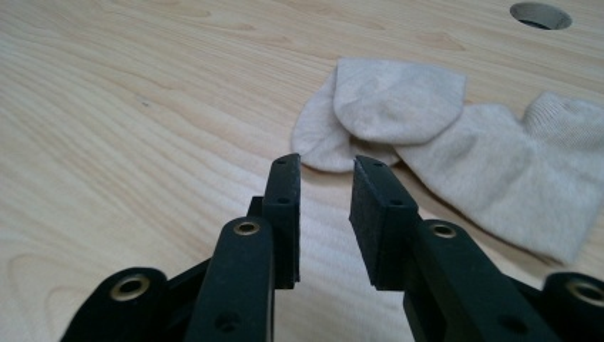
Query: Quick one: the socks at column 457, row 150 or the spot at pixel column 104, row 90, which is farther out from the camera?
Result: The spot at pixel column 104, row 90
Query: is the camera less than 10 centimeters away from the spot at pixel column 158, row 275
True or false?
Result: True
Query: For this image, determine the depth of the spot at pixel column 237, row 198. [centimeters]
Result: Approx. 16.4 centimeters
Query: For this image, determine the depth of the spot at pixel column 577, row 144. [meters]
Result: Approx. 0.153 meters
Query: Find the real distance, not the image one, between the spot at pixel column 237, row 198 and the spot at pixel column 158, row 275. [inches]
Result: Approx. 4.1 inches
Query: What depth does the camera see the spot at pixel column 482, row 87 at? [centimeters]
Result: Approx. 21.6 centimeters
